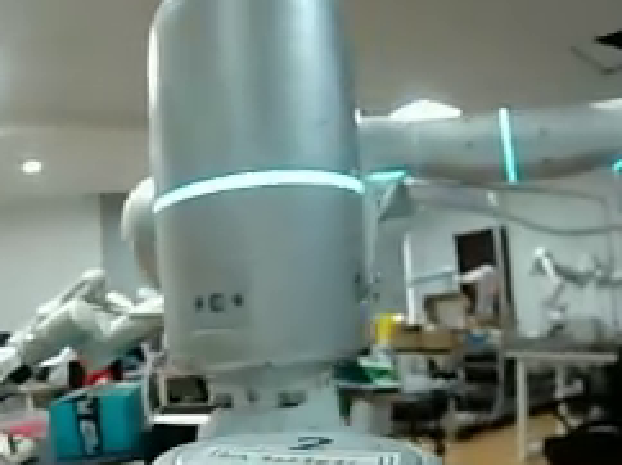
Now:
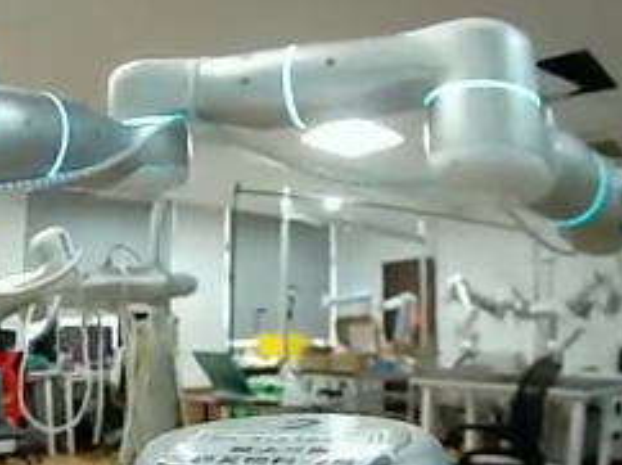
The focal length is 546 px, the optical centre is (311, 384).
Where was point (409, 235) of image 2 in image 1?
[482, 207]
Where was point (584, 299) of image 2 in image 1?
out of view
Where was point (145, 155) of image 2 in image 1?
[384, 210]
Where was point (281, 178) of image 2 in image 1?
hidden
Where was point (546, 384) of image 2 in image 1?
out of view
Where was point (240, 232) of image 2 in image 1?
hidden
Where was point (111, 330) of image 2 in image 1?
hidden
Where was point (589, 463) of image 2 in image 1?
out of view
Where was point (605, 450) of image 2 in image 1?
out of view
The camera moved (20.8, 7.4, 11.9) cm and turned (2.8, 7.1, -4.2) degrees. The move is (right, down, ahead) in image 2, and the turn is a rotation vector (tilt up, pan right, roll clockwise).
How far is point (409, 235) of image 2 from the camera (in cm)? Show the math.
Same point in image 1: (482, 207)
Lens distortion: too large to triangulate
Depth by eye ≈ 497.4 cm
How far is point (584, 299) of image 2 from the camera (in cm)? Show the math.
Same point in image 1: out of view, so can't triangulate
Depth by eye ≈ 305.0 cm
